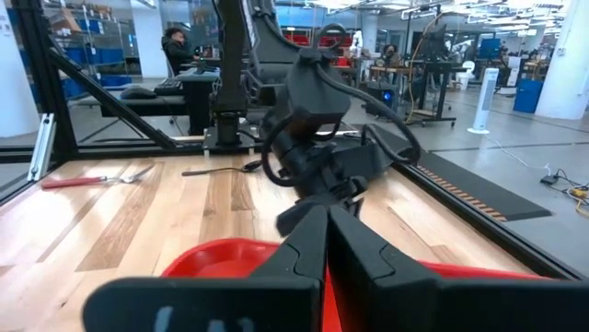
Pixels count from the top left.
Camera distance of the point at 57,119? Give it in m.
0.619
Guess how far the point at 294,93 is from the lens. Give it in m.
0.273
Let me know the depth of the point at 185,115. Give it in m.
1.126
Let me know the depth of the point at 560,57. Give it in m.
4.014
